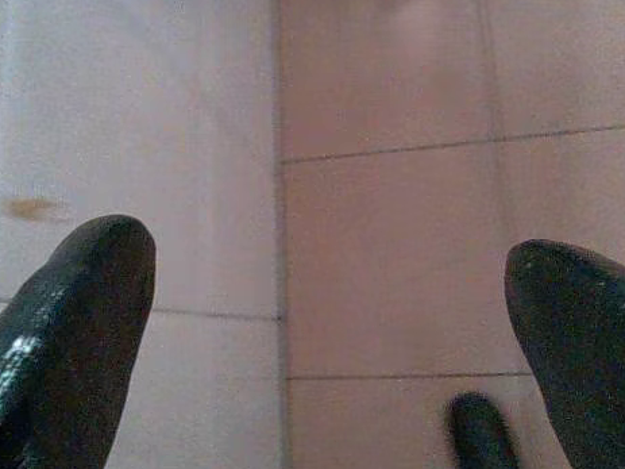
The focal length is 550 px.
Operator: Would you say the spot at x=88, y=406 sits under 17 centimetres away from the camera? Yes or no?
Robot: Yes.
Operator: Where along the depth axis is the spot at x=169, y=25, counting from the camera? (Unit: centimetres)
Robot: 40.2 centimetres.
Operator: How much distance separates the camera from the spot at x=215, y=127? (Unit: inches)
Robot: 19.5 inches, roughly.
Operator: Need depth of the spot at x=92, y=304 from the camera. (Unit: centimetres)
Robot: It's about 7.3 centimetres away.
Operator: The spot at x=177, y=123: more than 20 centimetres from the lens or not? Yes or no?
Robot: Yes.
